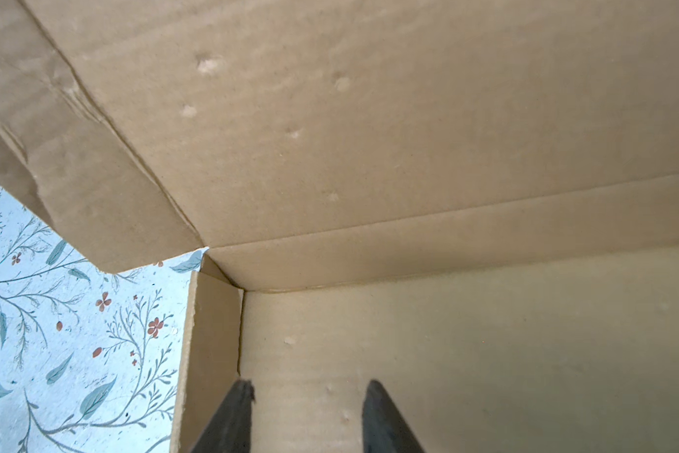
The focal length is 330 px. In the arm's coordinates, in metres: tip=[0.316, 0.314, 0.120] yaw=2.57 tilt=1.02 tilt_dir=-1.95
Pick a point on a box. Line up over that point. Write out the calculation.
Box: pixel (463, 129)
Spot straight below the gripper: (359, 406)
Offset right in the picture ≈ 0.062 m
Offset up in the picture ≈ 0.080 m
Picture right, in the arm's axes = (cos(yaw), sin(yaw)) = (cos(2.57), sin(2.57)) = (-0.841, 0.541)
Picture up, in the arm's axes = (-sin(yaw), cos(yaw)) = (-0.541, -0.841)
Move = offset right × picture right + offset up × picture up = 0.062 × (-0.841, 0.541) + 0.080 × (-0.541, -0.841) = (-0.095, -0.034) m
New position = tip + move = (0.316, 0.314) + (-0.095, -0.034) = (0.221, 0.280) m
Distance to move = √((-0.095)² + (-0.034)²) = 0.101 m
Lined up before moving (within 0.02 m)? 0.101 ≥ 0.02, so no
